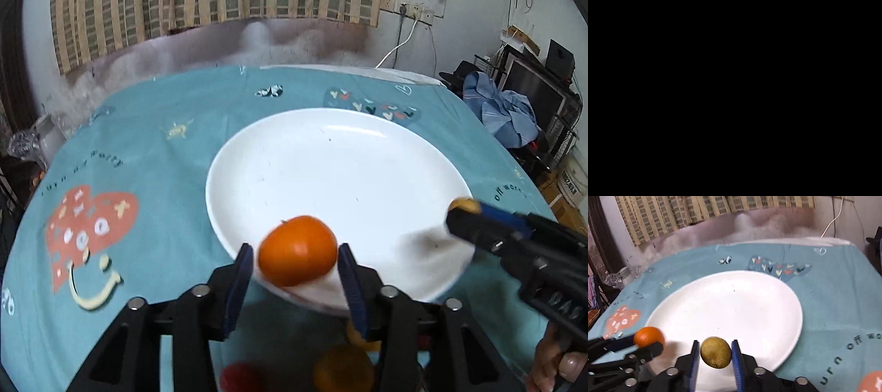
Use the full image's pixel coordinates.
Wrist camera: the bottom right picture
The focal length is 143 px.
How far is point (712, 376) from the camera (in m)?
0.165
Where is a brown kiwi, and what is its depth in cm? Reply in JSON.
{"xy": [715, 352], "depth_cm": 11.1}
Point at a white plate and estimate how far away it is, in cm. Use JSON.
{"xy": [741, 307], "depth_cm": 25.4}
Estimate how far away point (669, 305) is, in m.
0.291
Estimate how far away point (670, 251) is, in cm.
115.2
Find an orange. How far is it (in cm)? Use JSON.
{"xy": [648, 336], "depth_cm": 16.5}
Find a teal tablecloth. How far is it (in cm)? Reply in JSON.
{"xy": [834, 319], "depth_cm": 15.2}
